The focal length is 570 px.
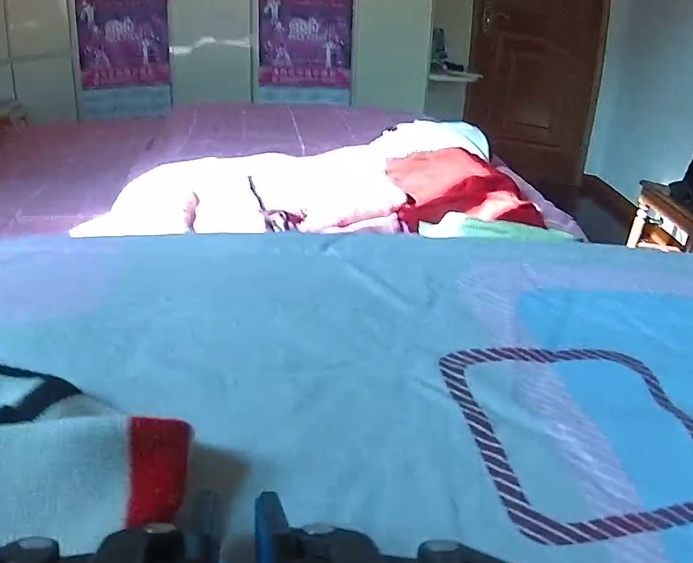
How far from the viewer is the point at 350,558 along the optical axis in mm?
83

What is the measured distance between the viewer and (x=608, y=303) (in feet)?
0.992

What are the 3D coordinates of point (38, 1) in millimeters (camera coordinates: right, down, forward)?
(-1189, -1232, 1914)

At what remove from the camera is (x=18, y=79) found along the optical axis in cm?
204.8

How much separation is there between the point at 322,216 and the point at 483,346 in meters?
0.739

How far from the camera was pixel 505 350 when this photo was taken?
0.253m

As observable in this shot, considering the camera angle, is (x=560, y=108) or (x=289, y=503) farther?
(x=560, y=108)

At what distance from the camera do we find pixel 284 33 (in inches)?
86.66

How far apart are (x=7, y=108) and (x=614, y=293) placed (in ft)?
7.820

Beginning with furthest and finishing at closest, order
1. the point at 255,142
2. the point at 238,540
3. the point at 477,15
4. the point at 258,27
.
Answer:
the point at 477,15, the point at 258,27, the point at 255,142, the point at 238,540

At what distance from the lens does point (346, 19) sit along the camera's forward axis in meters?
2.218

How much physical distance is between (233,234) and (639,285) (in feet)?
0.834

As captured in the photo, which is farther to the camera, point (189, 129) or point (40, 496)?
point (189, 129)

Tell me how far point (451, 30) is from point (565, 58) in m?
0.728

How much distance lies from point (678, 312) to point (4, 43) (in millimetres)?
2535

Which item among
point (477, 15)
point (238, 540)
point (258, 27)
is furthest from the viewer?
point (477, 15)

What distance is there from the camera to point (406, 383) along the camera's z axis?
0.226 m

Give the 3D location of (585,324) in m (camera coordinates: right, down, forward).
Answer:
(0.126, 0.018, 0.280)

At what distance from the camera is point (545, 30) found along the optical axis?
9.185 feet

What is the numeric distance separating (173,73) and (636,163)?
238.4cm

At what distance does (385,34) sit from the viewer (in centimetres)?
227.2

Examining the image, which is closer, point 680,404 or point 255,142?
point 680,404

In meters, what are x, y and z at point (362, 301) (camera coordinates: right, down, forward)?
(0.008, 0.009, 0.278)
